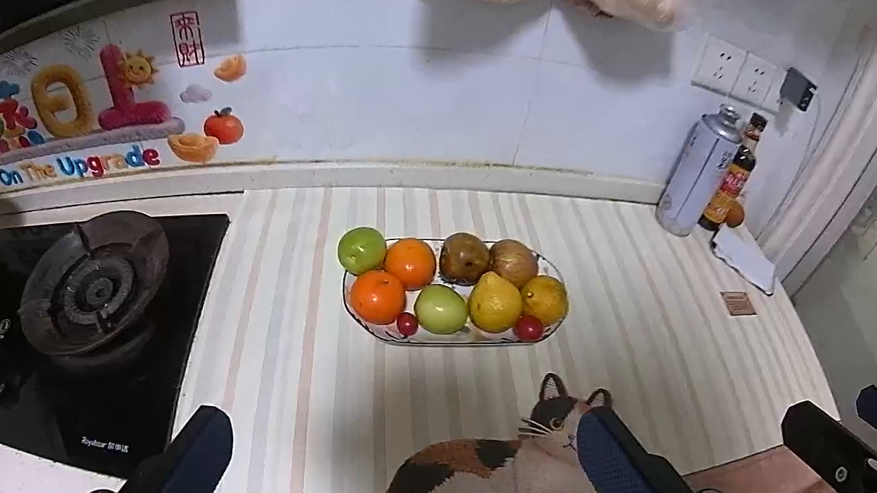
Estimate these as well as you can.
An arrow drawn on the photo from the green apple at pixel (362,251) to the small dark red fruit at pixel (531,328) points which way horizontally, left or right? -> Right.
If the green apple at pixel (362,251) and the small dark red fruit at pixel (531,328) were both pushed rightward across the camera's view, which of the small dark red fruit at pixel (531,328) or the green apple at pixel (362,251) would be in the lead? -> The small dark red fruit.
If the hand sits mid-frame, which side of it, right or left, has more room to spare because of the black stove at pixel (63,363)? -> Right.
